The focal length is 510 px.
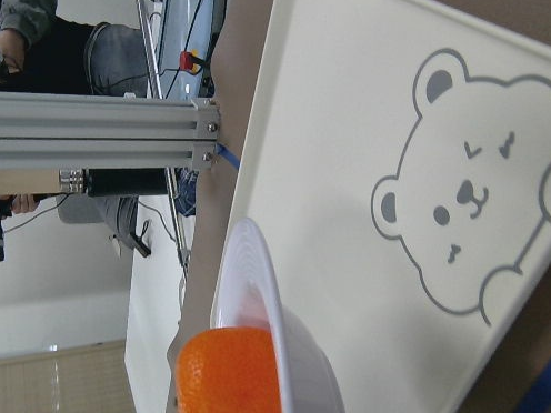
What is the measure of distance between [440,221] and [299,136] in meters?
0.146

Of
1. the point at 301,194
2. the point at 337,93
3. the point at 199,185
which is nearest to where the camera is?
the point at 337,93

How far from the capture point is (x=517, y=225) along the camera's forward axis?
0.219 m

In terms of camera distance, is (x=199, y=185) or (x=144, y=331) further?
(x=144, y=331)

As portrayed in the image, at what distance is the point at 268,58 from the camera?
39.7 centimetres

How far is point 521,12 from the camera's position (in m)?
0.217

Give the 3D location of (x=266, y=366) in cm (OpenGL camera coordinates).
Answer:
(-0.4, -6.3, -19.9)

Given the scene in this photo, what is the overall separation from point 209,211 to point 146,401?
103.0 centimetres

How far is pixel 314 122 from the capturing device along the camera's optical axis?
356 mm

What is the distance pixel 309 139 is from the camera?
1.190 feet

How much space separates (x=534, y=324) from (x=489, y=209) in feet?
0.169

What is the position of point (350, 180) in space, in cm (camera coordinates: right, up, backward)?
(4.6, 1.6, -32.2)

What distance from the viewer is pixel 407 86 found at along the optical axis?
27.5cm

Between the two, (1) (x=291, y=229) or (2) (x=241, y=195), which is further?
(2) (x=241, y=195)

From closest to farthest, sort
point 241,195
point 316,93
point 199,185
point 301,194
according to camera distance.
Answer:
point 316,93
point 301,194
point 241,195
point 199,185

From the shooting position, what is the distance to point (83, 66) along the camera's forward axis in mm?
1338

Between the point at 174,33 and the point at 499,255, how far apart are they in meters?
0.794

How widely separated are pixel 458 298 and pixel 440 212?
4.2 cm

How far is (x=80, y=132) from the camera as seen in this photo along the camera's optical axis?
460 mm

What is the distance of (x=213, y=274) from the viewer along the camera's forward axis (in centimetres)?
55.2

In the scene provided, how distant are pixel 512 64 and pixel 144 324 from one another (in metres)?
1.283

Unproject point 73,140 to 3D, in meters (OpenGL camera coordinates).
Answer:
(-0.184, 0.060, -0.461)

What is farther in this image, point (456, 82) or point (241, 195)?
point (241, 195)
